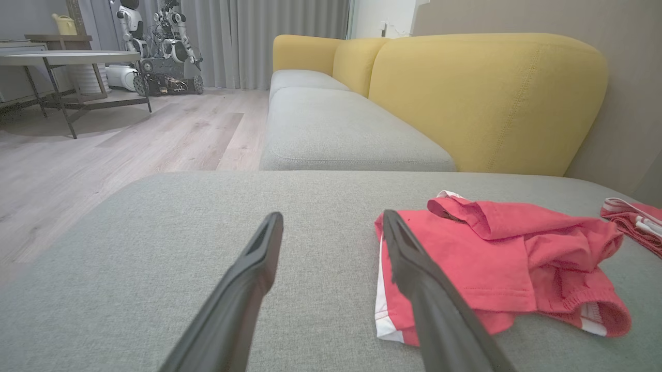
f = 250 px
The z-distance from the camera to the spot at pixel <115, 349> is 7.3 inches.
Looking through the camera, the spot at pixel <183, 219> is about 12.7 inches away.
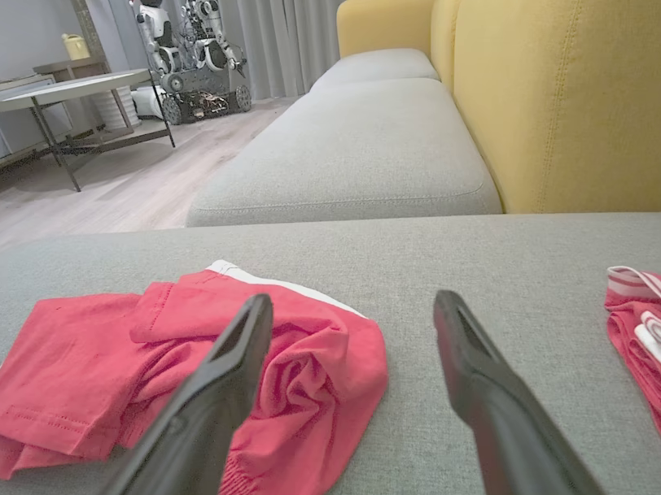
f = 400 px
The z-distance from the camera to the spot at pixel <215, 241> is 19.5 inches.
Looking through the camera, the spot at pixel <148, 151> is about 102.2 inches away.
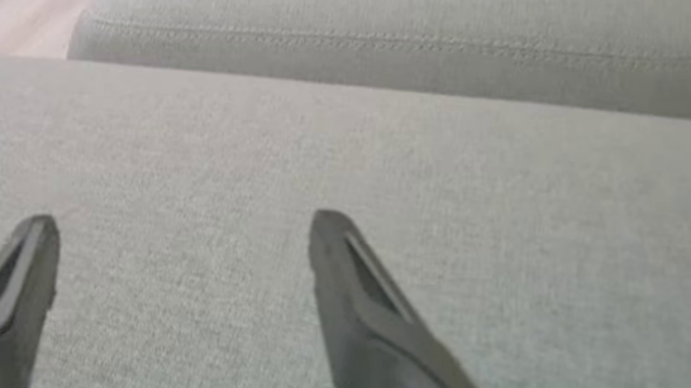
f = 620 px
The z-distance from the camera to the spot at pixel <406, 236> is 9.4 inches.
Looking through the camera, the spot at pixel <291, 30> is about 19.6 inches away.
